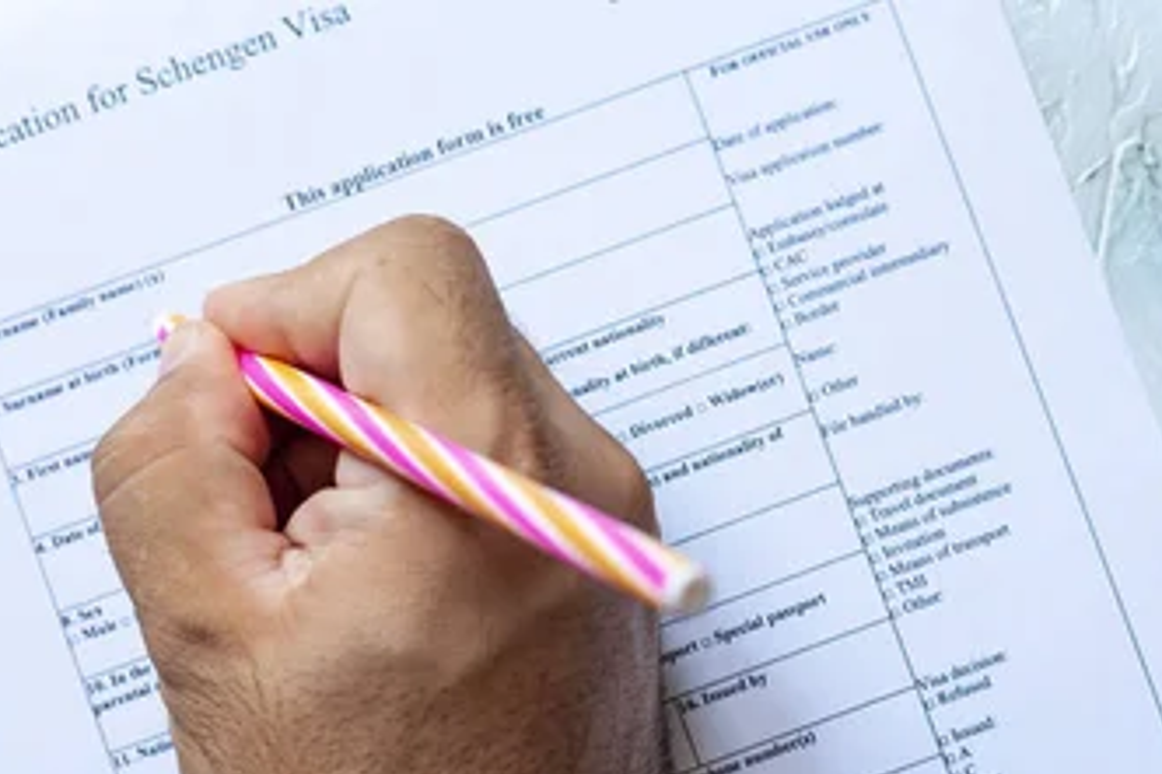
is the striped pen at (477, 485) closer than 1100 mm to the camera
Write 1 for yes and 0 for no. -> 1
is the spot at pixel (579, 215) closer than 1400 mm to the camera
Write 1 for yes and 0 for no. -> 1
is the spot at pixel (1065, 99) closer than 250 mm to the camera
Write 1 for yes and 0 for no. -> 0
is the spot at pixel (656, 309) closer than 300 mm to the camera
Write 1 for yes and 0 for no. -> 0
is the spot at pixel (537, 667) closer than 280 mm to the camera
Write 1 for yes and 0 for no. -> 0
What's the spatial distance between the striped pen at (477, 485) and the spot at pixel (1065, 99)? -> It comes to 6.1 in.
